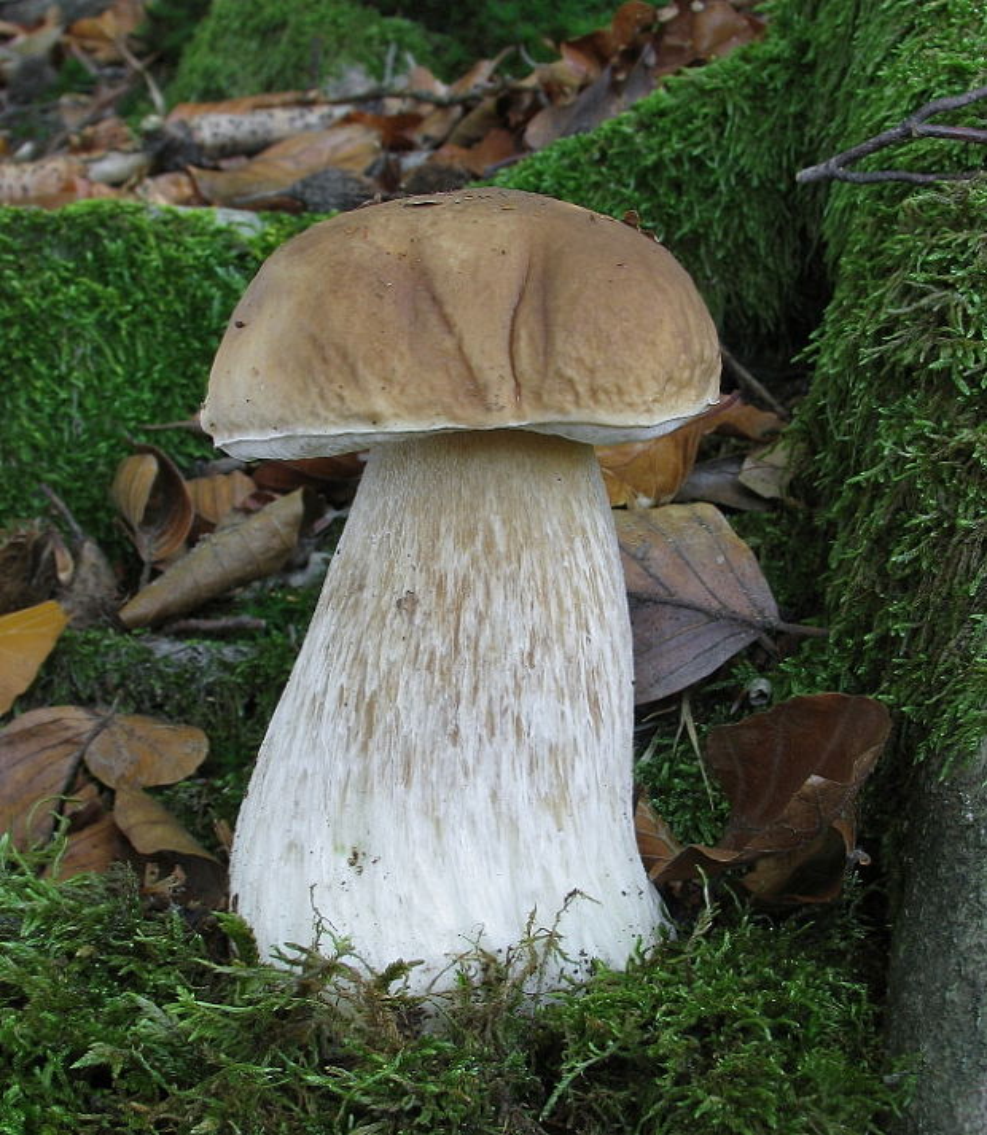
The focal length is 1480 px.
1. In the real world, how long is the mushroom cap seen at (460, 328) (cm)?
9.2 centimetres
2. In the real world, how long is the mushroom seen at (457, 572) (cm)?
16.1 centimetres
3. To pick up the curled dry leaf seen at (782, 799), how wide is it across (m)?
0.039 metres
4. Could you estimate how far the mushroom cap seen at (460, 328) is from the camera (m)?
0.274 metres
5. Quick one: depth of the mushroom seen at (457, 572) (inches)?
12.1 inches
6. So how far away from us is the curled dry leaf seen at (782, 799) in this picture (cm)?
31.4 centimetres
